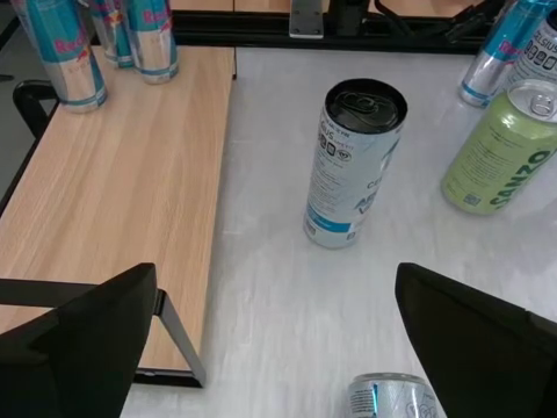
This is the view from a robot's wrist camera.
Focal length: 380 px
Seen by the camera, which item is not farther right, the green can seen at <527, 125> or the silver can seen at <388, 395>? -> the silver can
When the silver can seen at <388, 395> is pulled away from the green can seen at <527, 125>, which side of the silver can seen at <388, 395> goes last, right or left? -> right
